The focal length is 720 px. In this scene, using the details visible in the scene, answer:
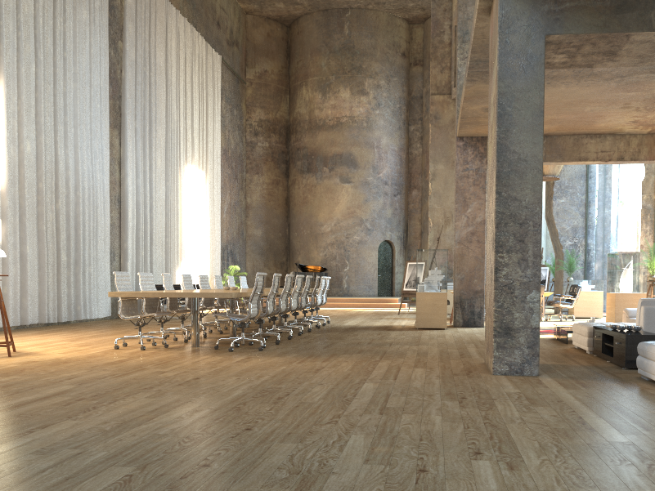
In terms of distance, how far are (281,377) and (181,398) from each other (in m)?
1.43

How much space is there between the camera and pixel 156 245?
19502 millimetres

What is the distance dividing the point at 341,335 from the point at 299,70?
64.8ft

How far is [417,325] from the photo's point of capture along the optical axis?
13719 mm

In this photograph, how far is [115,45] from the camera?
17764mm

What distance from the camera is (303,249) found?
1152 inches

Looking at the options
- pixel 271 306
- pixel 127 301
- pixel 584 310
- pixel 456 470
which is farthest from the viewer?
pixel 584 310

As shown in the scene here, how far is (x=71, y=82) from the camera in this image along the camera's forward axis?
602 inches

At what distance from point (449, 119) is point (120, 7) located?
9.50 m

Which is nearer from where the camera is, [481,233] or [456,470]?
[456,470]

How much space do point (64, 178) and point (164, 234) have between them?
5.47 meters

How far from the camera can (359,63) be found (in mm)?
28841

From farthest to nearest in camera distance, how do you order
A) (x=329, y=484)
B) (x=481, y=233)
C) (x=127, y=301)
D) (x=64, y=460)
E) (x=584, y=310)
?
(x=584, y=310) → (x=481, y=233) → (x=127, y=301) → (x=64, y=460) → (x=329, y=484)

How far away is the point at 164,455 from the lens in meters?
3.63

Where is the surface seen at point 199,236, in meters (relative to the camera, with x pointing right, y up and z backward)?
(-4.06, 0.26, -23.07)

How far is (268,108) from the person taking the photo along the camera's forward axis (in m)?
30.0

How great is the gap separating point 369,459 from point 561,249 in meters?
18.3

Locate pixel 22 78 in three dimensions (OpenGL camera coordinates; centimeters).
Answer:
(-545, 297, -1341)

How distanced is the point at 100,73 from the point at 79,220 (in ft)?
11.6

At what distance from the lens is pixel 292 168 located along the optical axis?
99.2ft

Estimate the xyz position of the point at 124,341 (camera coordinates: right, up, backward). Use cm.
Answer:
(-277, -131, -984)

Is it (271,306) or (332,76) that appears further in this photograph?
(332,76)
